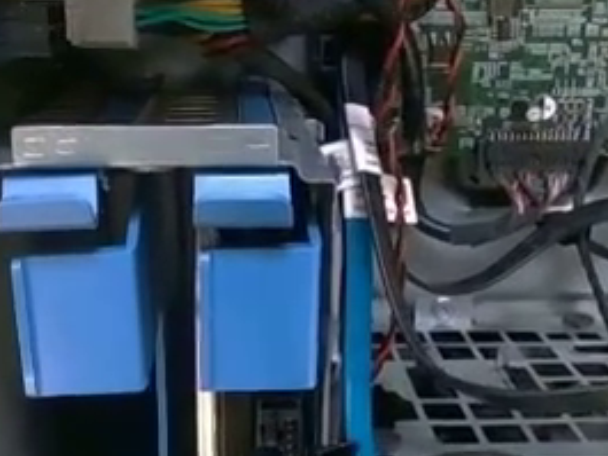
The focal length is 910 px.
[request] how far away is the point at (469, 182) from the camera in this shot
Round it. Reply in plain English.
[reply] Looking through the camera, the point at (469, 182) is about 0.30 meters away.
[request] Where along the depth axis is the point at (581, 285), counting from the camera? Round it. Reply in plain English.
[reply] The point at (581, 285) sits 0.32 meters from the camera.
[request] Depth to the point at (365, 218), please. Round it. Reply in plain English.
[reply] Along the camera's viewing axis, the point at (365, 218) is 0.24 meters out.
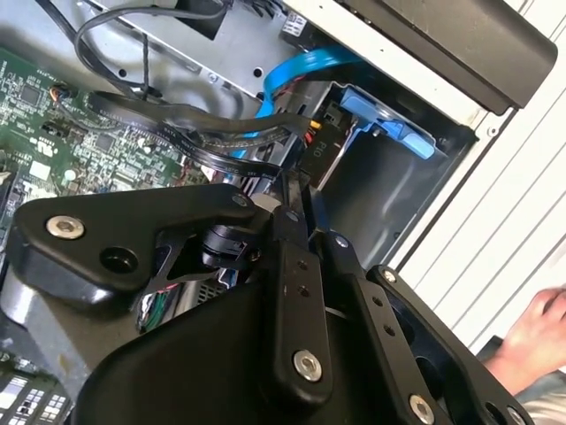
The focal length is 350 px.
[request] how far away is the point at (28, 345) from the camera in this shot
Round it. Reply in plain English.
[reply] Looking through the camera, the point at (28, 345) is about 0.07 meters away.
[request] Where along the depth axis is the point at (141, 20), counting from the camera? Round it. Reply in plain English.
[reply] The point at (141, 20) sits 0.18 meters from the camera.
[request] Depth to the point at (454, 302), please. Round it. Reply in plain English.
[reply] Along the camera's viewing axis, the point at (454, 302) is 0.39 meters out.
